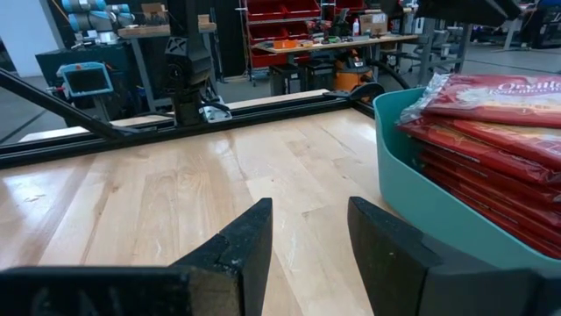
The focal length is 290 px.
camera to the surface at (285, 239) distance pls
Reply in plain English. About 29.5 cm from the camera.
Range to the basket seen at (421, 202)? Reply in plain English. Roughly 26.4 cm.
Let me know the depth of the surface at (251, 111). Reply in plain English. The depth is 61.8 cm.
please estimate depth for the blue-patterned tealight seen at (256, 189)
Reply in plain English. I can't answer that: there isn't a blue-patterned tealight in the photo.
